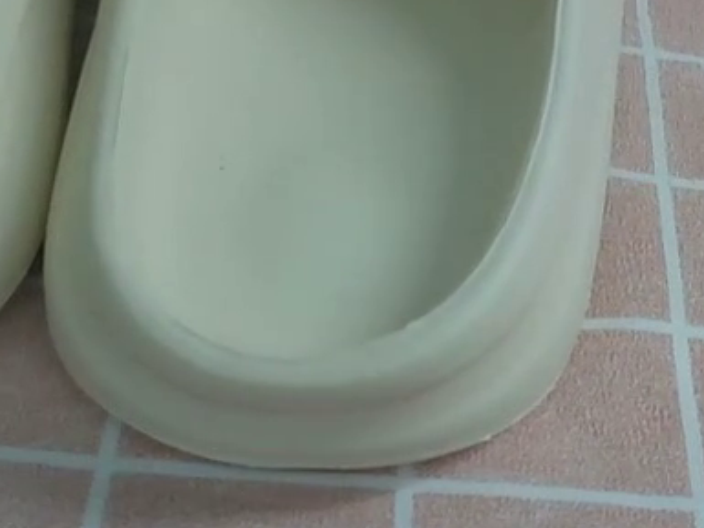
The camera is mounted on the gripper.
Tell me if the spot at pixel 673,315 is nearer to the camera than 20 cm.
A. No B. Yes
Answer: A
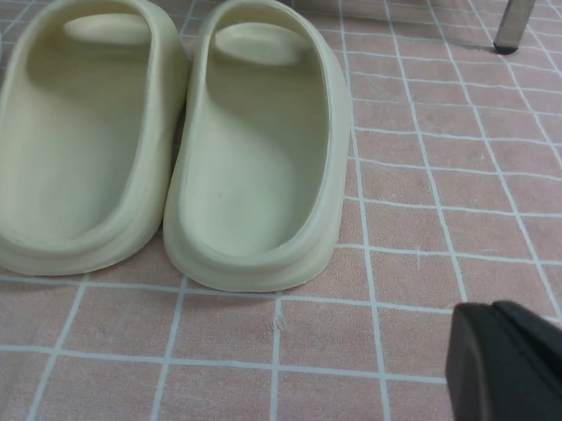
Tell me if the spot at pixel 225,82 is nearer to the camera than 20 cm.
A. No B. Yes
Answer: A
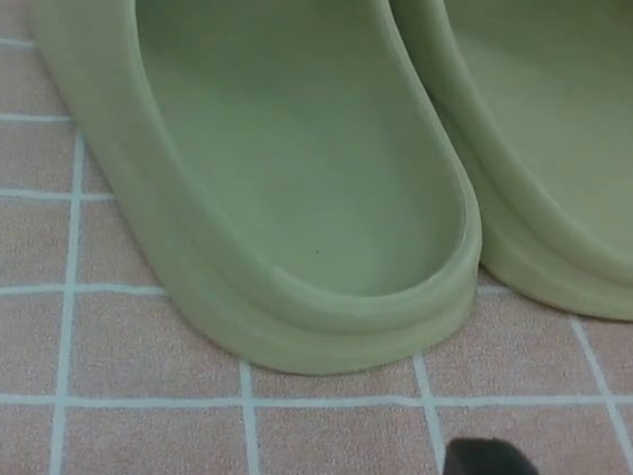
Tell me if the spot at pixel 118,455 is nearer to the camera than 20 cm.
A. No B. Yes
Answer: A
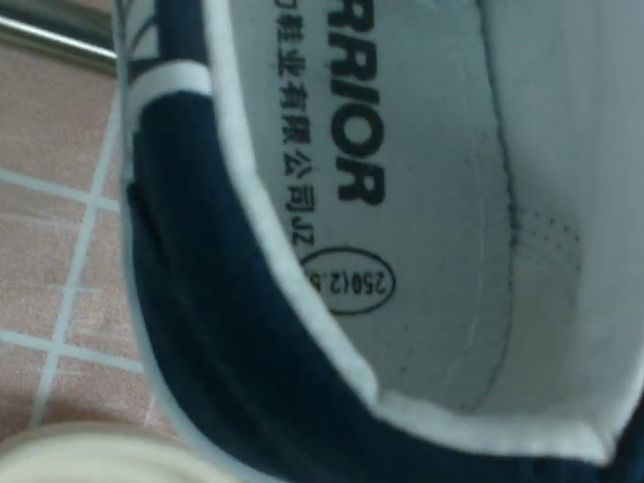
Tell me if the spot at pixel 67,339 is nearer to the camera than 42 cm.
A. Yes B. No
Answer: A
